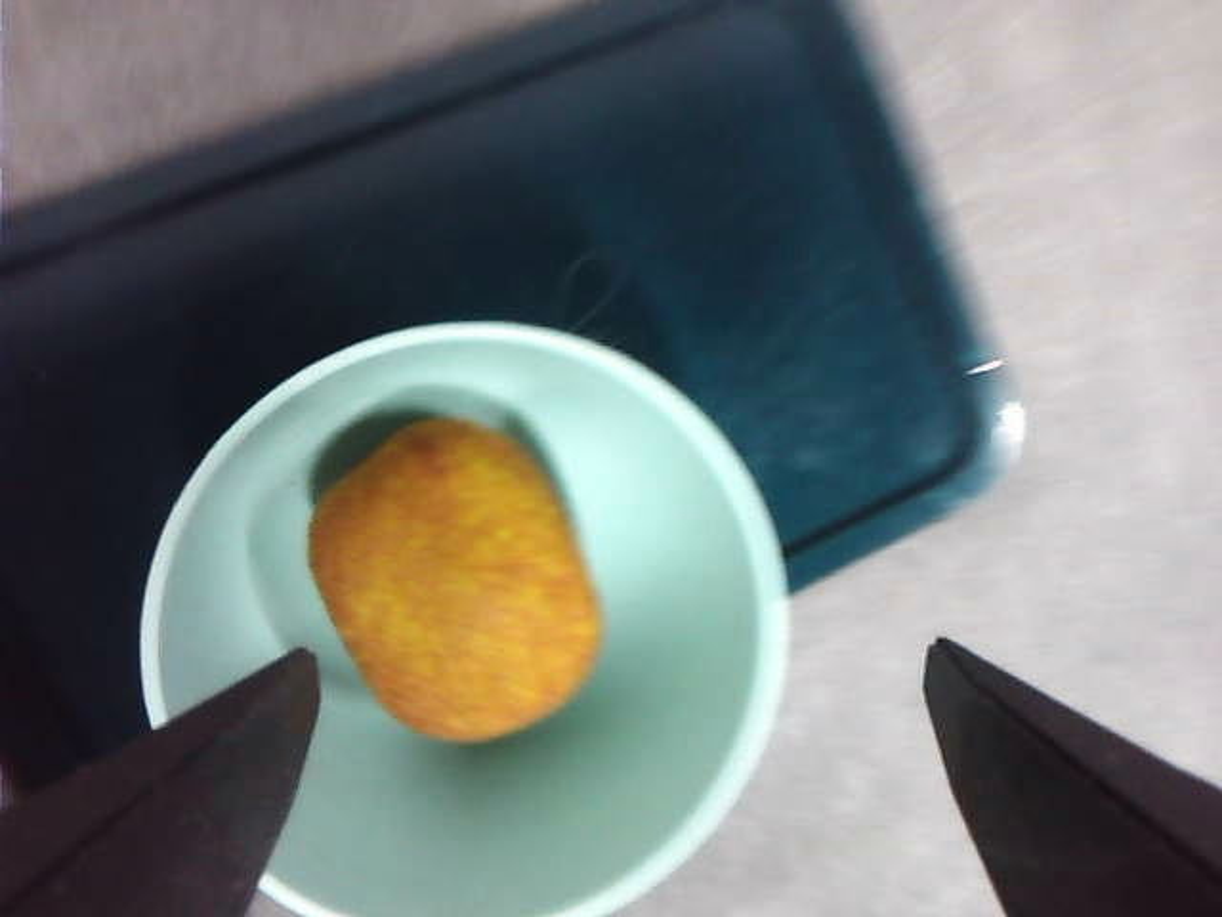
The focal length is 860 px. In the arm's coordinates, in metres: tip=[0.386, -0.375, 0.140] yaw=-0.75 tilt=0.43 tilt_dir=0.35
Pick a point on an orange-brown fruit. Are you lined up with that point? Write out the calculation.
Orange-brown fruit: at (447, 568)
Where the gripper would land: (567, 603)
Error right in the image ≈ -0.025 m
Error up in the image ≈ 0.009 m
Image right, in the arm's axes = (cos(yaw), sin(yaw)) = (cos(-0.75), sin(-0.75)) = (0.732, -0.682)
Image up, in the arm's axes = (-sin(yaw), cos(yaw)) = (0.682, 0.732)
Move = error right * image right + error up * image up = -0.025 * (0.732, -0.682) + 0.009 * (0.682, 0.732) = (-0.012, 0.024) m
Target = tip + move = (0.386, -0.375) + (-0.012, 0.024) = (0.374, -0.351) m
Length of the move = sqrt((-0.012)^2 + 0.024^2) = 0.027 m
Lined up (within 0.02 m)? 0.027 >= 0.02, so no
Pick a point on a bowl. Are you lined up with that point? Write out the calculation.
Bowl: at (562, 816)
Where the gripper would land: (567, 603)
Error right in the image ≈ -0.001 m
Error up in the image ≈ -0.047 m
Image right, in the arm's axes = (cos(yaw), sin(yaw)) = (cos(-0.75), sin(-0.75)) = (0.732, -0.682)
Image up, in the arm's axes = (-sin(yaw), cos(yaw)) = (0.682, 0.732)
Move = error right * image right + error up * image up = -0.001 * (0.732, -0.682) + (-0.047) * (0.682, 0.732) = (-0.033, -0.034) m
Target = tip + move = (0.386, -0.375) + (-0.033, -0.034) = (0.353, -0.409) m
Length of the move = sqrt((-0.033)^2 + (-0.034)^2) = 0.047 m
Lined up (within 0.02 m)? 0.047 >= 0.02, so no
